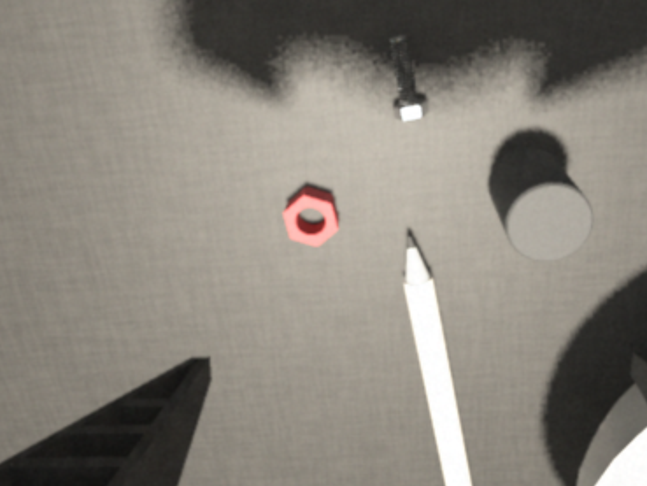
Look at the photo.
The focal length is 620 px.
Q: distance between the cylinder at (539, 206) and the nut at (305, 228)? Answer: around 0.078 meters
How far off is the pen at (439, 390) from whoever took this picture? Answer: around 0.227 meters
Tell me which of the nut at (305, 228) and the cylinder at (539, 206) sits nearer to the lens. Answer: the cylinder
What's the distance from my viewpoint to the spot at (455, 235)? Answer: around 0.209 meters
What's the depth to the bolt at (405, 83)? Answer: around 0.181 meters
Depth to the spot at (547, 88), please. Answer: around 0.184 meters
Depth to the spot at (169, 62), please. Answer: around 0.192 meters
